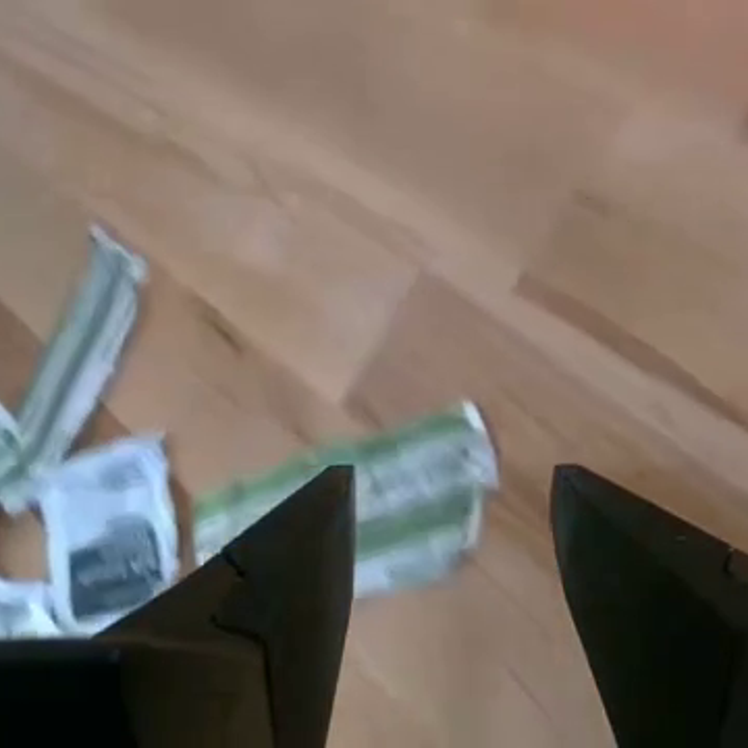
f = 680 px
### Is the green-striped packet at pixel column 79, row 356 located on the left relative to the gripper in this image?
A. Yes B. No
A.

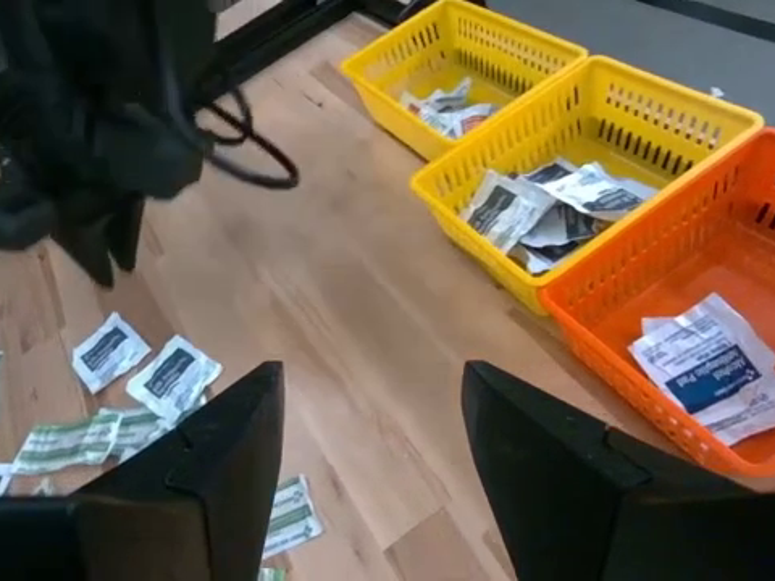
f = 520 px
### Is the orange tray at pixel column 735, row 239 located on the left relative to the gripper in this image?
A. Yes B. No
B.

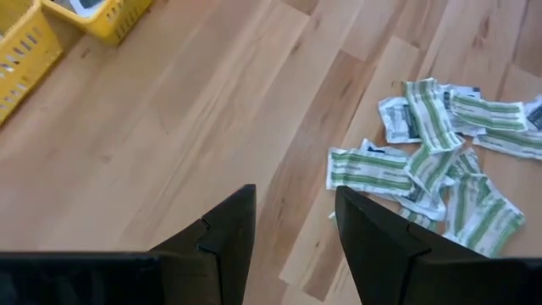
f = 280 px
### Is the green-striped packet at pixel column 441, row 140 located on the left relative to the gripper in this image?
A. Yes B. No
B.

